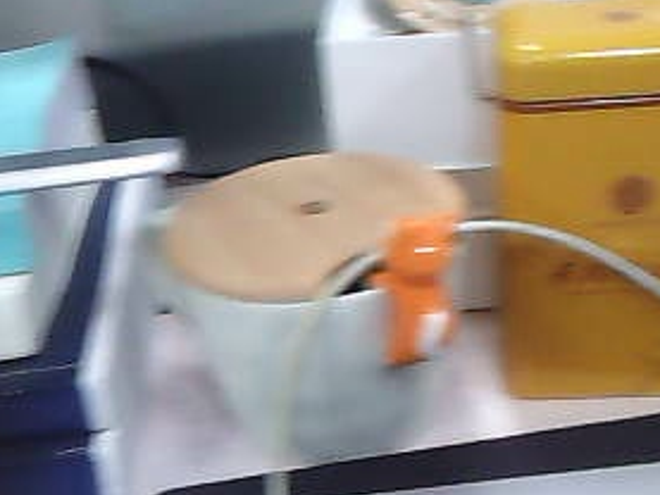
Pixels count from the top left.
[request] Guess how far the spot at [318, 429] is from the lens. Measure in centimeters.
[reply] ~35.7 centimeters
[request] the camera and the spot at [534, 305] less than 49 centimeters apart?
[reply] yes
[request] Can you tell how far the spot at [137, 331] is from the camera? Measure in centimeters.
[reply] ~42.2 centimeters
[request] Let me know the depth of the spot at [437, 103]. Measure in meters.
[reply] ~0.403 meters
